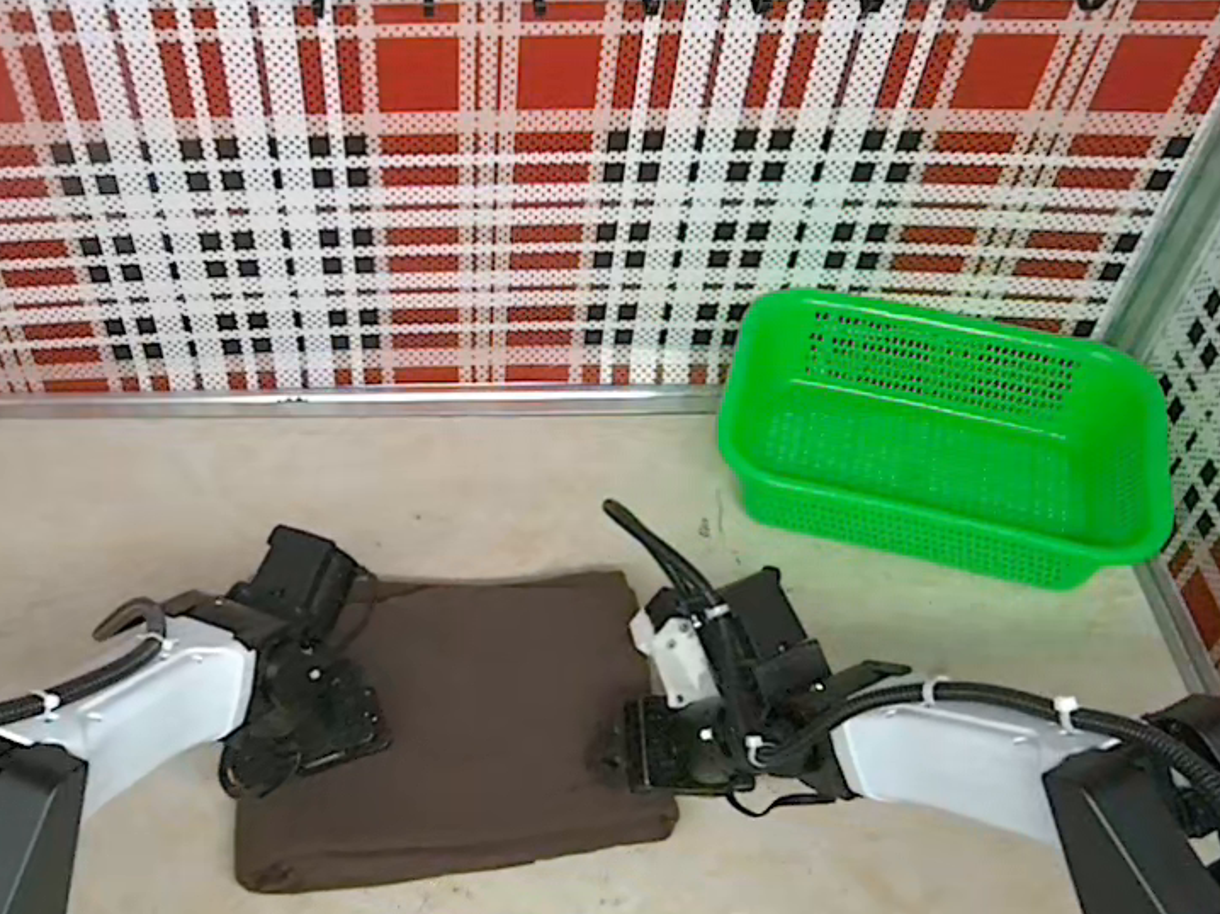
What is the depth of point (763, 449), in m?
1.205
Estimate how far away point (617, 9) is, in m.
0.980
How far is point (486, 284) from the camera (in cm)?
121.6
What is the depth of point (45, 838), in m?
0.495
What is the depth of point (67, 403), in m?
1.313
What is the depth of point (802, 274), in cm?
119.9
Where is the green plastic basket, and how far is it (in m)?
(1003, 447), 1.195 m
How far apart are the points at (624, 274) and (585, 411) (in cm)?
15.6
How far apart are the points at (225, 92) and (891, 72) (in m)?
0.551
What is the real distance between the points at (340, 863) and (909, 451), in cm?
67.9
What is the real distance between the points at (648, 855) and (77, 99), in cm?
75.9
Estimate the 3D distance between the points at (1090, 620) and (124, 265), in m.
0.929
